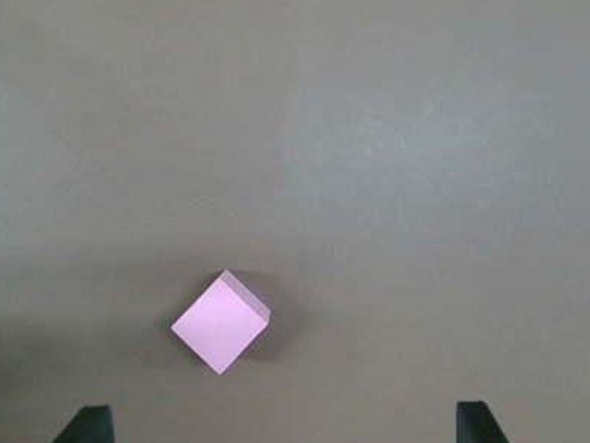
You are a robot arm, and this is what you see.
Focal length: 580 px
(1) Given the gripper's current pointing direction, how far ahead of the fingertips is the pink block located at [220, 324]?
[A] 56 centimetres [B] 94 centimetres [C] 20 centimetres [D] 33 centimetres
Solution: D
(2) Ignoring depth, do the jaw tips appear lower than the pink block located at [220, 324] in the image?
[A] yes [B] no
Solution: A
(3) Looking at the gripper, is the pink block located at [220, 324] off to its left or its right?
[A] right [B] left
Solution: B
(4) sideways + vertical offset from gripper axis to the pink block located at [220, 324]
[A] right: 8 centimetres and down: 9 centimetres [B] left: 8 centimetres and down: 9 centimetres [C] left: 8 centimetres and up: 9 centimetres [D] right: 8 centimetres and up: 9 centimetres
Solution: B
